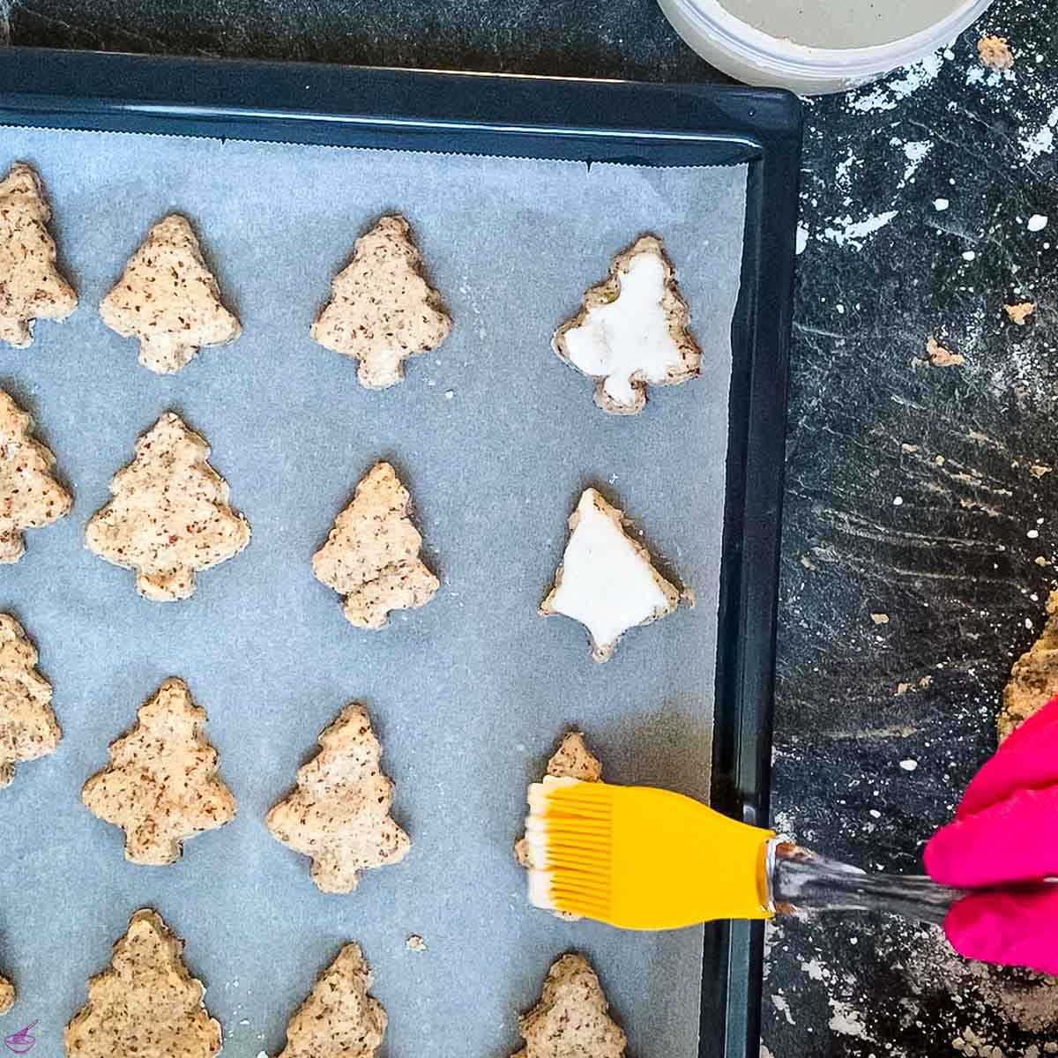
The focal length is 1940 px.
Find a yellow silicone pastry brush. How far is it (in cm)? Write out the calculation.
Pixel: (688, 862)
Endpoints: (525, 837), (951, 904)
Size in the image = sqrt((951 - 525)^2 + (904 - 837)^2) = 431 px
True size ≈ 13.0 cm
Depth = focal length * true size / size in the image = 1940 * 13.0 / 431 = 58.5 cm
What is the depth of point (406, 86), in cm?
59.3
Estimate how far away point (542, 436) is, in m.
0.616
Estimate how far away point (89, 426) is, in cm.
61.3
